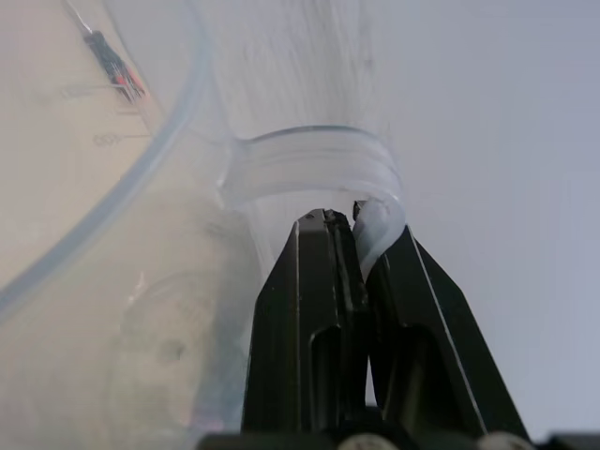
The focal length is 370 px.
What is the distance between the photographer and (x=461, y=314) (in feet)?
0.20

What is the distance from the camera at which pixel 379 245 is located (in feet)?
0.22

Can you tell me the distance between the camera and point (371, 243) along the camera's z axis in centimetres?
6.9

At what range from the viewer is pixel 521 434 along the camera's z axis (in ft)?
0.18

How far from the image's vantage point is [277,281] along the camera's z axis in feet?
0.21

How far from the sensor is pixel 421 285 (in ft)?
0.21

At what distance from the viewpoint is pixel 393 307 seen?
0.198 feet

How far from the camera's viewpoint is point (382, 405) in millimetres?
68
